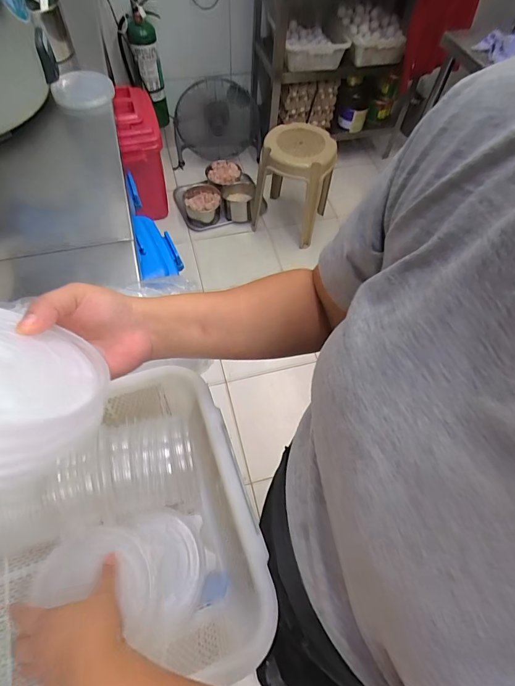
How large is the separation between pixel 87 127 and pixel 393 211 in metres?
0.956

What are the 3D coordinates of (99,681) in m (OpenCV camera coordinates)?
(-0.117, 0.252, 0.268)

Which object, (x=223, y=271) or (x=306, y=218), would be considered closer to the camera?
(x=306, y=218)

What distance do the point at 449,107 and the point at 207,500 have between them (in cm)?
44.2

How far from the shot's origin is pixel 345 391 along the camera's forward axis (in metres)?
0.209

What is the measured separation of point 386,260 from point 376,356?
0.076 m

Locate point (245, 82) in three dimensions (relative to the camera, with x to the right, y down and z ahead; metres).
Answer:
(-0.056, -1.219, 1.684)

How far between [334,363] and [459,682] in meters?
0.149

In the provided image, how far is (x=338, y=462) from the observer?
0.215 metres

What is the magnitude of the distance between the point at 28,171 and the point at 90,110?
21.4 cm

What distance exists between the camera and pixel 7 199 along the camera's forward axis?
87.4 cm

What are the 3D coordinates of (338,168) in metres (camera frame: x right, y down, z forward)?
(0.428, -0.920, 1.901)

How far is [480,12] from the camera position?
1.311 metres

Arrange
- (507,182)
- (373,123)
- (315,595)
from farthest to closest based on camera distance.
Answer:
(373,123) > (315,595) > (507,182)

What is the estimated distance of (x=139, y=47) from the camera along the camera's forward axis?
5.059 feet

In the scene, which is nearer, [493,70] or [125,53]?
[493,70]

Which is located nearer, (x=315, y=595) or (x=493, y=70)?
(x=493, y=70)

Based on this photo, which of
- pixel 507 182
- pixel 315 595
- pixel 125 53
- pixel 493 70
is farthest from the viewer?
pixel 125 53

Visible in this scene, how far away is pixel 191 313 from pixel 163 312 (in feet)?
0.085

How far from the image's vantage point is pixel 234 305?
356mm

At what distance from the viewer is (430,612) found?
0.152 metres

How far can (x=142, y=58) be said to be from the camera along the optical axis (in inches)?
62.69

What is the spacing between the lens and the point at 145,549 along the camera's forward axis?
16.34 inches
